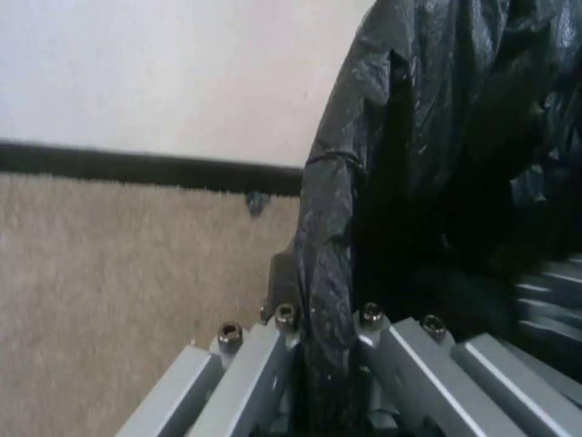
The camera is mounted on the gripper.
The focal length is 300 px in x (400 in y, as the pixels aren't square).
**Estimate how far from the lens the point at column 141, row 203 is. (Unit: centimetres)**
51.8 cm

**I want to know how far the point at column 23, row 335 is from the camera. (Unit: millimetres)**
395 mm

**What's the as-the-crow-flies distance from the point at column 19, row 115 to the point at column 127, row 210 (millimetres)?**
187 mm

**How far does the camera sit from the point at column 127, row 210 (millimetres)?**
508 mm

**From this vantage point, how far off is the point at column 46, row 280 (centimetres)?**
43.3 cm

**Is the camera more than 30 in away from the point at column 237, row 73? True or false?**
False

